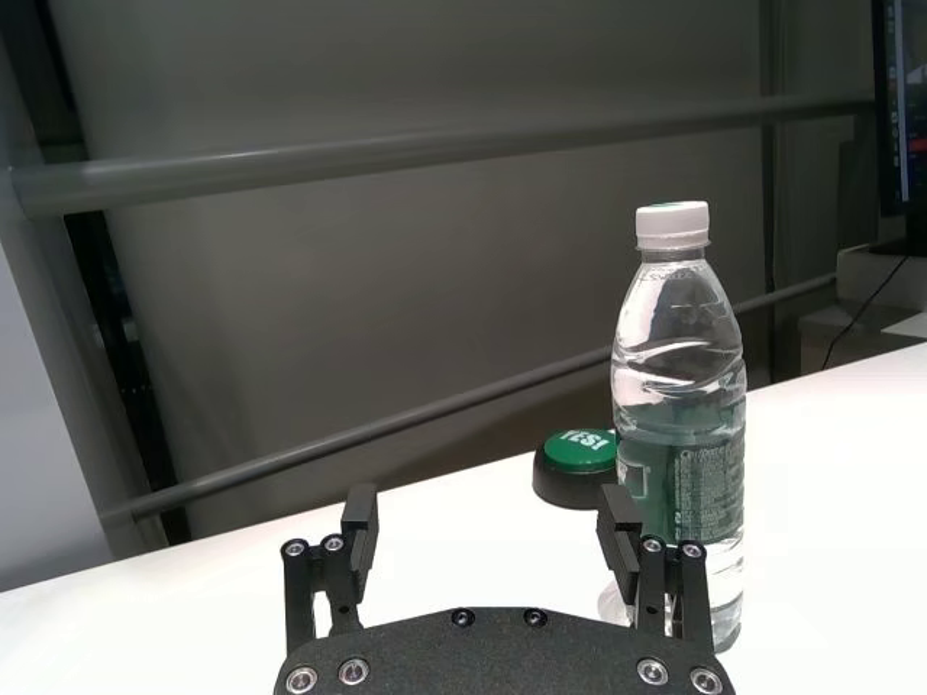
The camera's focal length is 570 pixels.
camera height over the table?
0.249 metres.
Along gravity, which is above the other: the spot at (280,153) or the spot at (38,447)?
The spot at (280,153).
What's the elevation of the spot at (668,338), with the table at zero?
0.171 metres.
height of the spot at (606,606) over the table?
0.000 metres.
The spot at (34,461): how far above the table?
0.091 metres.
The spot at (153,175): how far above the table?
0.306 metres.
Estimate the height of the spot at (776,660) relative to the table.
0.000 metres.
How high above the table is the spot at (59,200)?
0.293 metres.
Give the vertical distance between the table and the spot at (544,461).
0.031 metres.
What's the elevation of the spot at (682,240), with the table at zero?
0.214 metres.
